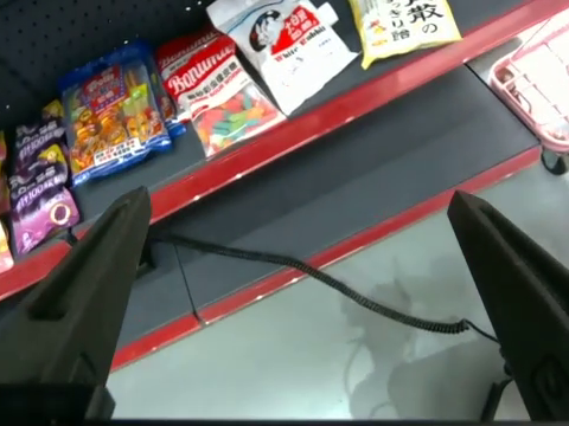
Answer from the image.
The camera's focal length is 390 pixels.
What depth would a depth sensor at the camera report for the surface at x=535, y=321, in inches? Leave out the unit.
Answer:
3.4
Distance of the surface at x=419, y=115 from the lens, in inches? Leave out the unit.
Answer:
38.1
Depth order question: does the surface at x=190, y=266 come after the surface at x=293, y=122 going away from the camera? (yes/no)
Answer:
Yes
